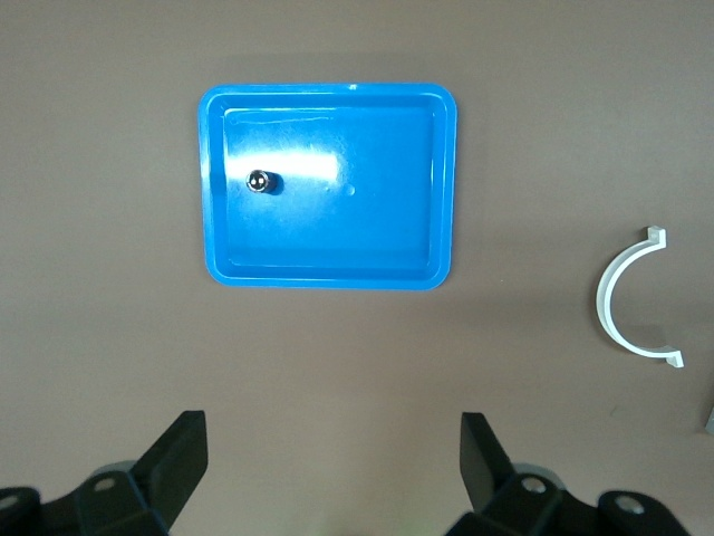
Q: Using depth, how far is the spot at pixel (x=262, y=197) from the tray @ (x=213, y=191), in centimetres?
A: 6.5 cm.
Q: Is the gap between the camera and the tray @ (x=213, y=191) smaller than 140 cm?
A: Yes.
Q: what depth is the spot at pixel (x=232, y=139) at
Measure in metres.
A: 0.588 m.
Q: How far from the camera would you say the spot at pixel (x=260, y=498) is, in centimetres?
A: 68.9 cm.
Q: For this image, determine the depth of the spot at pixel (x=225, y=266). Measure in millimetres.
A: 613 mm.
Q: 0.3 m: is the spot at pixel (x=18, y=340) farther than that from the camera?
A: Yes.
